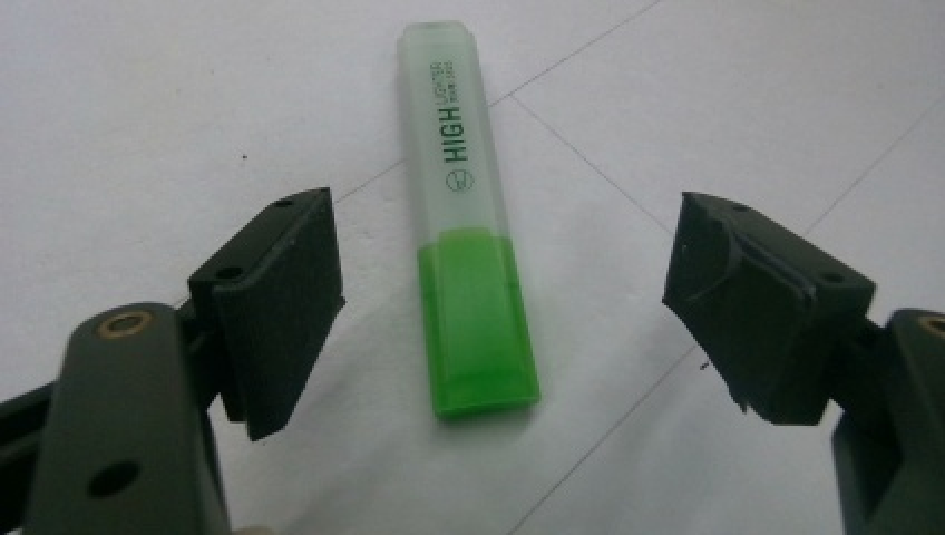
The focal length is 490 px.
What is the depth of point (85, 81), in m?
0.155
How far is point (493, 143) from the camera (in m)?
0.140
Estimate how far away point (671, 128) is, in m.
0.153
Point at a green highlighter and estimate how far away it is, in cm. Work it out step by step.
Location: (466, 224)
Endpoints: (418, 223), (504, 209)
Size in pixels = sqrt((504 - 418)**2 + (223 - 209)**2) = 87 px
Real size ~ 2.3 cm
Depth = focal length * real size / size in pixels = 490 * 2.3 / 87 = 13.0 cm
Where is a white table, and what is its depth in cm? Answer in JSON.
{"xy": [781, 101], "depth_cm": 15.9}
